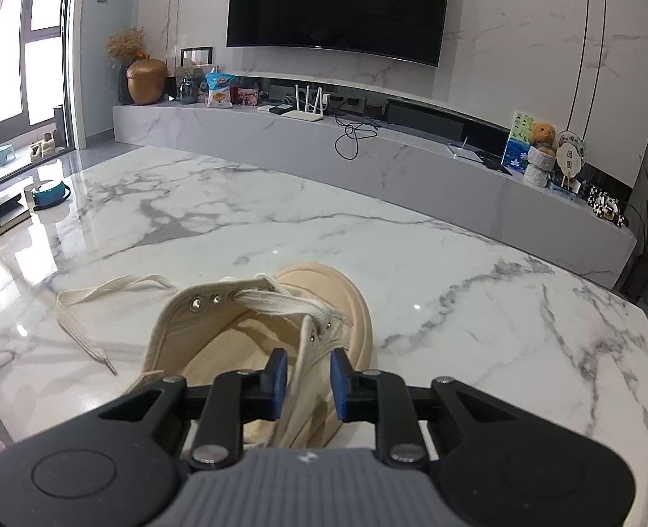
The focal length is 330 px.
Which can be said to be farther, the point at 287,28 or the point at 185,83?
the point at 185,83

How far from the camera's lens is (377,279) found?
1.243ft

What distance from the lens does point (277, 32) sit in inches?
58.97

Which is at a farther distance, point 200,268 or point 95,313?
point 200,268

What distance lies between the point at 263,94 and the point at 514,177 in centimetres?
150.2

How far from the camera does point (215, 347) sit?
0.605 feet

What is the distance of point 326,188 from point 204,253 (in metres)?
0.279

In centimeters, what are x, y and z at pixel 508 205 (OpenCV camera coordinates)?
(83.3, -26.6, 133.5)

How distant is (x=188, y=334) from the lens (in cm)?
16.8

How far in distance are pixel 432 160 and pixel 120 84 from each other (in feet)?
7.734

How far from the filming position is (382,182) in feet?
5.047

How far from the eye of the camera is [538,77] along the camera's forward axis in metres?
1.190

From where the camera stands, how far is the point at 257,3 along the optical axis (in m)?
1.430

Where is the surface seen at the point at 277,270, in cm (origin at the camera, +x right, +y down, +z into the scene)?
(-5.1, 0.8, 37.0)

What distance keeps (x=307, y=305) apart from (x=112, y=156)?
242.6 cm

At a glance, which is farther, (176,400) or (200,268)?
(200,268)

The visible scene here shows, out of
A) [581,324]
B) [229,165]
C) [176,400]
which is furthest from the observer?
[229,165]

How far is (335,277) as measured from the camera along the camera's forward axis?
26.7 centimetres

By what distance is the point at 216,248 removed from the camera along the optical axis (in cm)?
39.2

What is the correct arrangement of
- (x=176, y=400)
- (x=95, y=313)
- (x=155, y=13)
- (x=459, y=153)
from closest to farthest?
(x=176, y=400)
(x=95, y=313)
(x=459, y=153)
(x=155, y=13)

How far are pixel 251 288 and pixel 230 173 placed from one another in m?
0.470

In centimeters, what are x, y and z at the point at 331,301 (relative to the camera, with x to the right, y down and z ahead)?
(0.6, 2.8, 24.6)

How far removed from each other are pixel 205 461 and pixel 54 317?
330 millimetres
